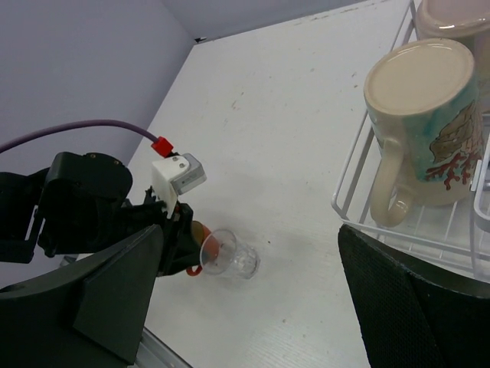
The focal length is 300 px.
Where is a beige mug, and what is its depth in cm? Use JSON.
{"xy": [421, 90], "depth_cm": 21.3}
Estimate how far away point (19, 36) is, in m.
0.62
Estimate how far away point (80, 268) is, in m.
0.09
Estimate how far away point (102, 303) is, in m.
0.09
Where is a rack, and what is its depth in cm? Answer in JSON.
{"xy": [446, 235], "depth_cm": 32.3}
